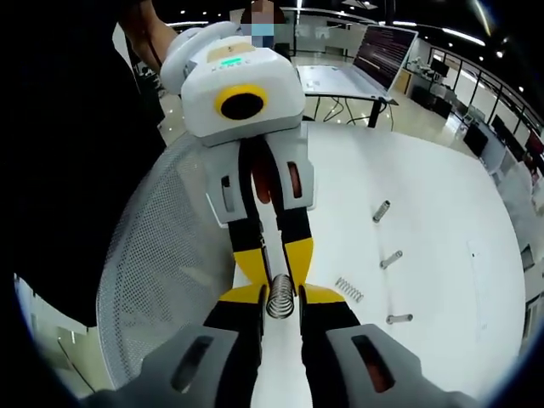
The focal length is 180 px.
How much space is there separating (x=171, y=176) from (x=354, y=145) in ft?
1.521

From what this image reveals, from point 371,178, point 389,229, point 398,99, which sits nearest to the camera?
point 389,229

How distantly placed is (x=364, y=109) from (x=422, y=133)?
41.13 inches

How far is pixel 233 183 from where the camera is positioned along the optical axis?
0.126 meters

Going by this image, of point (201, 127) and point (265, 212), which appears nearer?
point (201, 127)

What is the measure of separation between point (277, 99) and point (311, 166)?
2.24 inches

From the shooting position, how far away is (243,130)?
0.110 m

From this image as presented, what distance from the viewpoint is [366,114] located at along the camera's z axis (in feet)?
6.883

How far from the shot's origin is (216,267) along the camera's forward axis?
0.353 m

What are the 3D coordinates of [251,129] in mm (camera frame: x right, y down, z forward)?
(-18, -52, 111)

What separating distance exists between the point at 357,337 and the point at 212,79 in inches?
5.00

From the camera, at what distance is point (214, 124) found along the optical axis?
9.5cm

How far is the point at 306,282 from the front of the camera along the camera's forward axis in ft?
0.872

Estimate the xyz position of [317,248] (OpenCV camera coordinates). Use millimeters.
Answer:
(66, 70, 298)

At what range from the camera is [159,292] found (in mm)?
210

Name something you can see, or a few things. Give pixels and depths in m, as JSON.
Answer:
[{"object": "loose spring", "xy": [348, 288], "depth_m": 0.255}]

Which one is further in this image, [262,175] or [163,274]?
[163,274]

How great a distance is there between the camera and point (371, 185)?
0.378 metres
